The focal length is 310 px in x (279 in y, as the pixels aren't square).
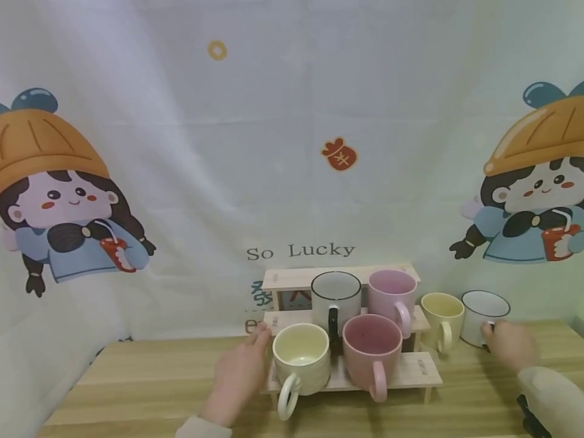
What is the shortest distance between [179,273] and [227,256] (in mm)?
108

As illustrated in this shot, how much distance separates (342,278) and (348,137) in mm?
267

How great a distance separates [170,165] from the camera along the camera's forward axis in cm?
53.2

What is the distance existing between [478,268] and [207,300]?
55.8 cm

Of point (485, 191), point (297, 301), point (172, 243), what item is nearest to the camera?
point (485, 191)

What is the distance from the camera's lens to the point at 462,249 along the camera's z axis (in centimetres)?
58.4

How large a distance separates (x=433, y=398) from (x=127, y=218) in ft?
2.082

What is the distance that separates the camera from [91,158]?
536 millimetres

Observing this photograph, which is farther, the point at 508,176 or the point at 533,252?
the point at 533,252

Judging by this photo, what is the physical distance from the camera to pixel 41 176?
55.7cm

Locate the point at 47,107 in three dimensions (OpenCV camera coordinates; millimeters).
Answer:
(-376, -191, 507)

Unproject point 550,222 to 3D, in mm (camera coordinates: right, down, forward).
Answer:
(480, 8, 555)

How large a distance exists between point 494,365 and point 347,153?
19.98 inches

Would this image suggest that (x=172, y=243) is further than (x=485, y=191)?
Yes

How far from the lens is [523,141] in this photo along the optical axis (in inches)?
18.79

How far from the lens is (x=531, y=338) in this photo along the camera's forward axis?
1.621 feet

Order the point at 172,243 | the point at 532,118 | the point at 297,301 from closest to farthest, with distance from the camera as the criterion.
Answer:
the point at 532,118 → the point at 172,243 → the point at 297,301

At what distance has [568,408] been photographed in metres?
0.355

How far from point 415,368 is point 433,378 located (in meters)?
0.030

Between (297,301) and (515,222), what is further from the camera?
(297,301)

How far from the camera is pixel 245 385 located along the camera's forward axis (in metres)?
0.417

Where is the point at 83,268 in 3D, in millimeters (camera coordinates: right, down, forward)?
(-399, 105, 630)

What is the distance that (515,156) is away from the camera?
48.9cm
